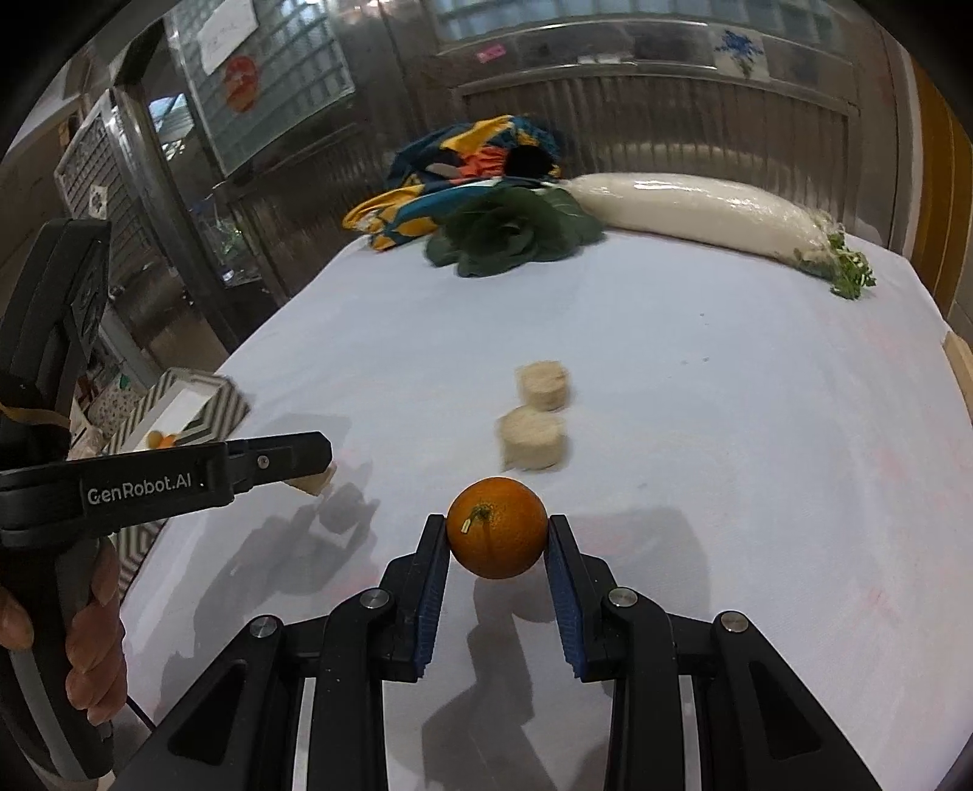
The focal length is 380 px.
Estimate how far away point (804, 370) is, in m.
0.17
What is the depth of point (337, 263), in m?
0.51
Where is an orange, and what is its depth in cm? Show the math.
Position in the image: (498, 520)
Edges: (446, 528), (547, 528)
Apparent size = 547 − 446 = 101 px
True size ≈ 3.0 cm
Distance = focal length × true size ÷ apparent size = 380 × 3.0 ÷ 101 = 11.3 cm
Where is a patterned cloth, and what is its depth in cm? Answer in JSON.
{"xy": [454, 163], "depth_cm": 46.2}
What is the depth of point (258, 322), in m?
1.58
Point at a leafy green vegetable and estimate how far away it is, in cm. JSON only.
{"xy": [505, 229], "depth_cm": 33.0}
